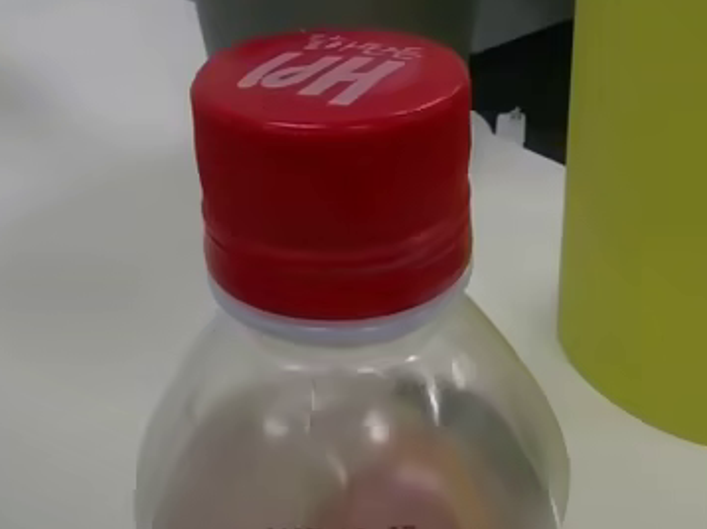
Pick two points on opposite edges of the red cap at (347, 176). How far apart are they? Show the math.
Real size ≈ 3.0 cm
Opposite edges: (200, 176), (469, 176)
Apparent size = 469 − 200 = 269 px
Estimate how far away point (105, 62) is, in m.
0.72
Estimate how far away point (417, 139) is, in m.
0.08
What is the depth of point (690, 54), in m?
0.24
